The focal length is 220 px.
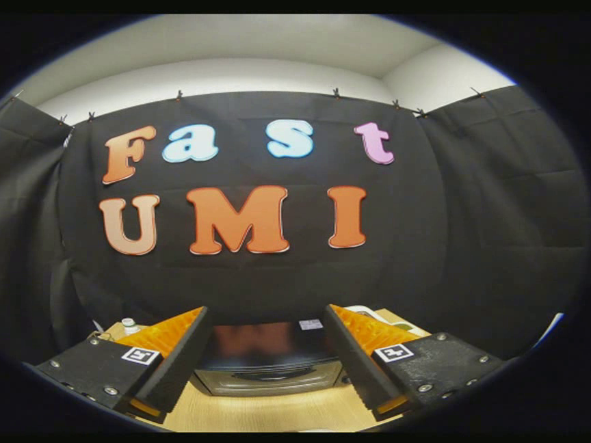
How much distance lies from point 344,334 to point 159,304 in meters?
0.873

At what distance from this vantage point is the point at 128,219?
681 millimetres

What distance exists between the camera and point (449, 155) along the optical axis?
86.1 centimetres

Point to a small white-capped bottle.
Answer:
(129, 326)

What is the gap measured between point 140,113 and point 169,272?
0.784 m

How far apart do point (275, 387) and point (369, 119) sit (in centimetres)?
114.9

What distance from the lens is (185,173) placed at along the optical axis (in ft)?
2.365

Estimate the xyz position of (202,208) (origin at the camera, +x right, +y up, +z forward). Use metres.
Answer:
(-0.323, 0.054, 0.732)

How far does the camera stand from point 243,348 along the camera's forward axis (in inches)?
17.60

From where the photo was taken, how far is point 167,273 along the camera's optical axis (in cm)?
71.4

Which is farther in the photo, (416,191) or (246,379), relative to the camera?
(416,191)

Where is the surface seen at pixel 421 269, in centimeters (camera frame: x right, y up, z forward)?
(60.9, -24.6, 92.4)

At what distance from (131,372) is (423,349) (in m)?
0.118

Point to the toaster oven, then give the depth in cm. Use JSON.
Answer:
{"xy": [268, 360], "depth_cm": 40.0}

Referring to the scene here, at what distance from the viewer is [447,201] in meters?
0.921

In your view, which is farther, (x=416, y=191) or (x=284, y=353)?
(x=416, y=191)

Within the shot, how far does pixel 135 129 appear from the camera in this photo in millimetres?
673

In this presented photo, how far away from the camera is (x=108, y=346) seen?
0.182ft

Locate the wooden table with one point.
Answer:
(269, 411)

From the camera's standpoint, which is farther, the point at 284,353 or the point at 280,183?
the point at 280,183
